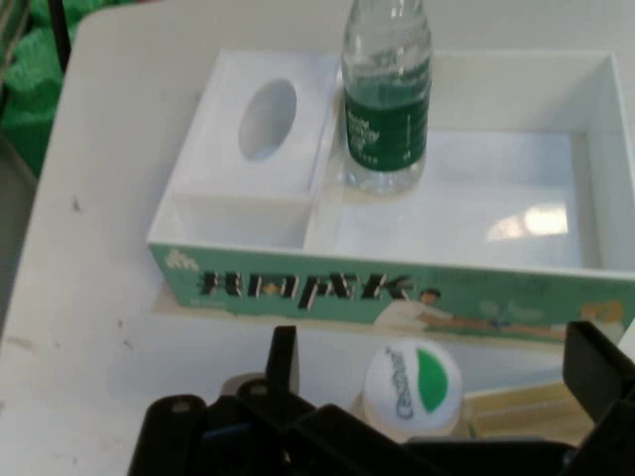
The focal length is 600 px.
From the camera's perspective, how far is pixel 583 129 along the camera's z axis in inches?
19.52

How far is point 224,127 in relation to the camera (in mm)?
445

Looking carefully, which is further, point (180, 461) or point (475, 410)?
point (475, 410)

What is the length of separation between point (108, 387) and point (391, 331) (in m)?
0.201

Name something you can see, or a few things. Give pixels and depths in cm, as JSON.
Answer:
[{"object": "white open box", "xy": [397, 288], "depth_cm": 37.8}]

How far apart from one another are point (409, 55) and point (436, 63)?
0.094 m

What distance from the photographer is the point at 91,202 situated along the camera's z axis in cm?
52.6

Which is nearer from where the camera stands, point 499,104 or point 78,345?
point 78,345

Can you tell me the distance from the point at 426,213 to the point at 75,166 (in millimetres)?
322

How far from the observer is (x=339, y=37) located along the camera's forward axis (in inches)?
24.44

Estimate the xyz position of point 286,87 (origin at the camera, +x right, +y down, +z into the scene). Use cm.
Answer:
(-2.5, -11.8, 47.3)

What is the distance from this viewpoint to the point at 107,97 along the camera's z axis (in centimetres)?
60.9

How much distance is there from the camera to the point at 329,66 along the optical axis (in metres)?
0.468

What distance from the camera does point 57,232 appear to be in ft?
1.676

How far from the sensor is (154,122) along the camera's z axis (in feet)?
1.899

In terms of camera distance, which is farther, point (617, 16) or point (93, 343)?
point (617, 16)

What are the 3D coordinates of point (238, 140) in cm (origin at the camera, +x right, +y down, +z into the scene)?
(-5.8, -7.1, 44.0)

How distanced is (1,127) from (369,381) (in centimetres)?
72.9
